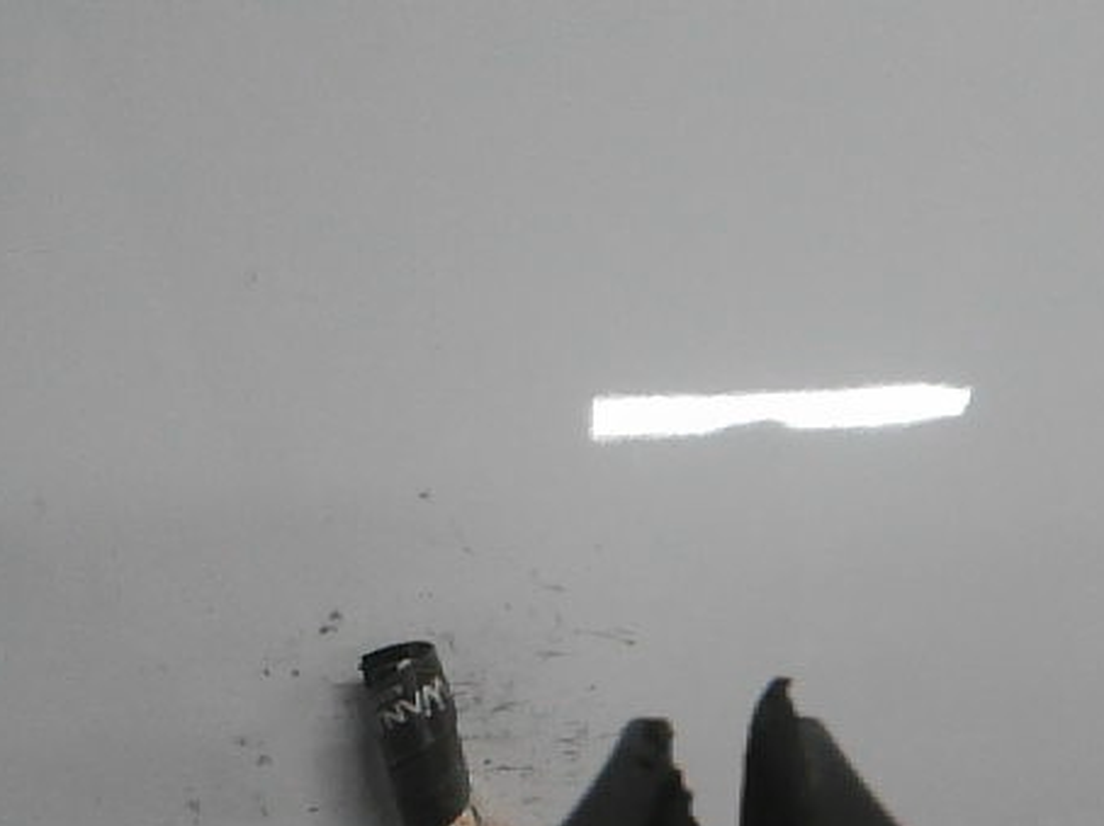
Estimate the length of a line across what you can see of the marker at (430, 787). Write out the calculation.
Actual span ≈ 1.8 cm
Opposite edges: (394, 797), (467, 779)
Span in the image = √((467 - 394)² + (797 - 779)²) = 75 px
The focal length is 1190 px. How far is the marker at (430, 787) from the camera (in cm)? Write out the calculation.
Depth = focal length · actual span / span in the image = 1190 · 1.8 / 75 = 28.6 cm
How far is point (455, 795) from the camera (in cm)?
30.6
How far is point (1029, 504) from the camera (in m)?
0.35
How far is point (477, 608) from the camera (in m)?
0.33
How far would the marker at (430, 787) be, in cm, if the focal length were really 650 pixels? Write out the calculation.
Depth = focal length · actual span / span in the image = 650 · 1.8 / 75 = 15.6 cm
